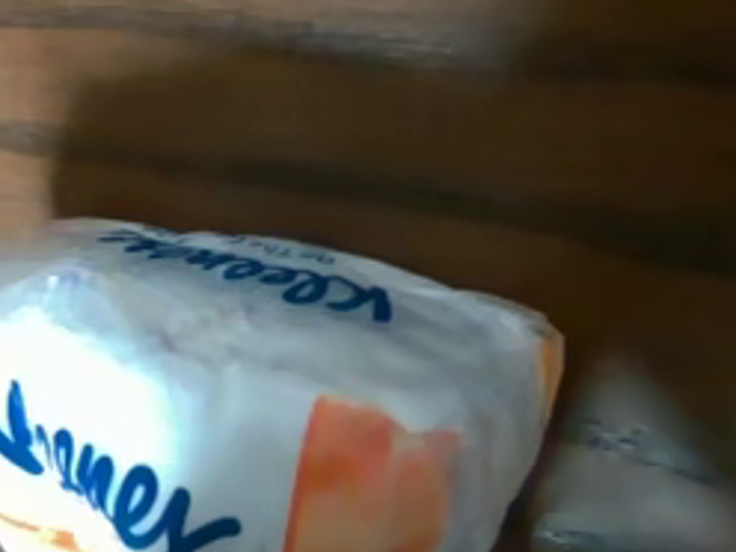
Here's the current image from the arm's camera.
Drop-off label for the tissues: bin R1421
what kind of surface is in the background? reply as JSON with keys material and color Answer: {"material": "wood", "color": "brown"}
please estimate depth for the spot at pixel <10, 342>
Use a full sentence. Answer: From the viewpoint of this photo, the spot at pixel <10, 342> is 7.6 cm away.
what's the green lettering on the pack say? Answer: It's blue lettering, reads Kleenex
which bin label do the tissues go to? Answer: The tissues go to bin R1421.
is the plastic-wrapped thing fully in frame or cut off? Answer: cut off by the frame edge
